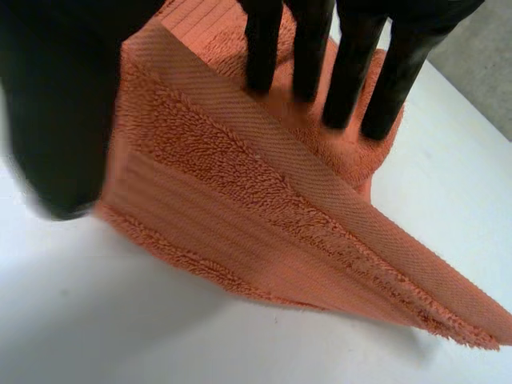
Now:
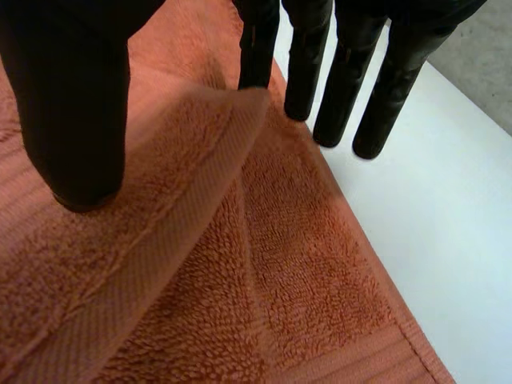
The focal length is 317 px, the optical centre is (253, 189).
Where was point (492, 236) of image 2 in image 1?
[501, 226]
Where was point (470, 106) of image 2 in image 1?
[490, 127]
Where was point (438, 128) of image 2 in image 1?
[464, 147]
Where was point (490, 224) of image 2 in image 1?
[499, 218]
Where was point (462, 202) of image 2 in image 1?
[480, 202]
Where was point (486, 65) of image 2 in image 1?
[504, 94]
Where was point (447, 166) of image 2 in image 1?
[471, 177]
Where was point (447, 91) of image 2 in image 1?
[471, 115]
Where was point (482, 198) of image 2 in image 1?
[495, 200]
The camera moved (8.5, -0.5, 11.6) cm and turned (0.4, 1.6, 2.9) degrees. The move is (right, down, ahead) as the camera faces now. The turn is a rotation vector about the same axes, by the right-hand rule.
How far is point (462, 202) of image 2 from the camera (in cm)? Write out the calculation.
Match in image 1: (480, 202)
Lens distortion: small
Corrected for the turn = (480, 202) rotated by (-0.4, -1.6, -2.9) degrees = (467, 193)
Parallax in y = 193 - 202 = -9 px, too small to triangulate
Estimated depth ≈ 24.9 cm
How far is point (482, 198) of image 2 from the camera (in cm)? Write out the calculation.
Match in image 1: (495, 200)
Lens distortion: small
Corrected for the turn = (495, 200) rotated by (-0.4, -1.6, -2.9) degrees = (482, 190)
Parallax in y = 190 - 198 = -8 px, too small to triangulate
Estimated depth ≈ 27.3 cm
